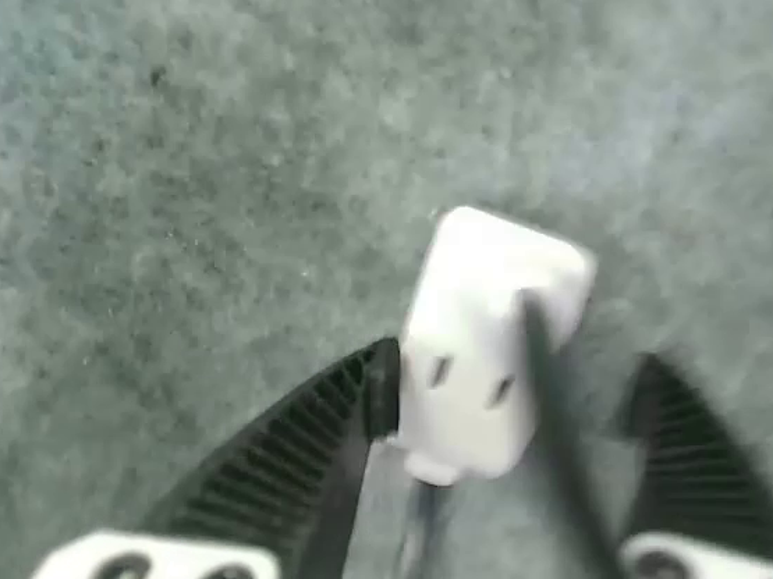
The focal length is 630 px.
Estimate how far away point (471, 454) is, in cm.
12.7
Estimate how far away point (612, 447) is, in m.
0.14
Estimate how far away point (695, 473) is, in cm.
9.0
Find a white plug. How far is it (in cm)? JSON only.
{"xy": [467, 405], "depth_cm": 12.5}
